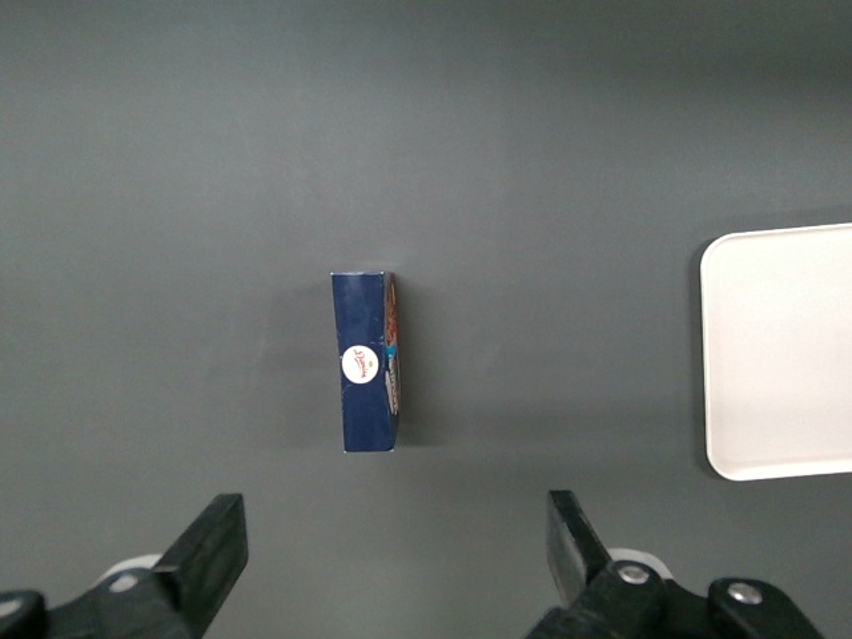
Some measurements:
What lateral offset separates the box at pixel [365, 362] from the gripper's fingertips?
Close to 0.042 m left.
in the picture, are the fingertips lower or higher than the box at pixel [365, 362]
In the picture, the fingertips appear lower than the box at pixel [365, 362].
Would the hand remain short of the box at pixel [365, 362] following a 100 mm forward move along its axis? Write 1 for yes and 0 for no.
1
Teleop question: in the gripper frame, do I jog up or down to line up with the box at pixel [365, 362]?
Go down.
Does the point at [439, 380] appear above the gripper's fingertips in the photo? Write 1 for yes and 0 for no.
1.
